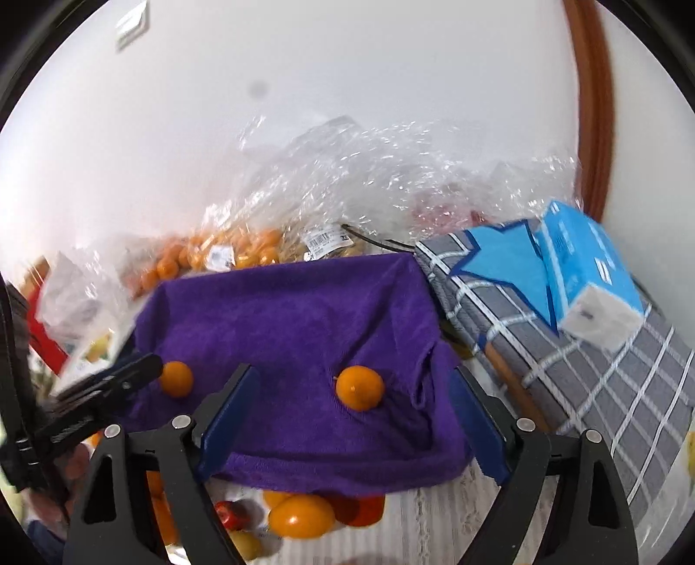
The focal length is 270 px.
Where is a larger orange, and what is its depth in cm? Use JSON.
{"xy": [360, 387], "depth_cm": 17.0}
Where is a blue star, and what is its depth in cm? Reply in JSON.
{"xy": [505, 256], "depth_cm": 23.6}
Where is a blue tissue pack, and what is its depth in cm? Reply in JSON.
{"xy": [573, 246], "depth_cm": 17.3}
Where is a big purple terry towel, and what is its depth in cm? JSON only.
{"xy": [302, 322], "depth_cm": 25.7}
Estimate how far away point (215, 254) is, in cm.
35.4
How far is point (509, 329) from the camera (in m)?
0.162
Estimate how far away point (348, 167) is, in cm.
34.1
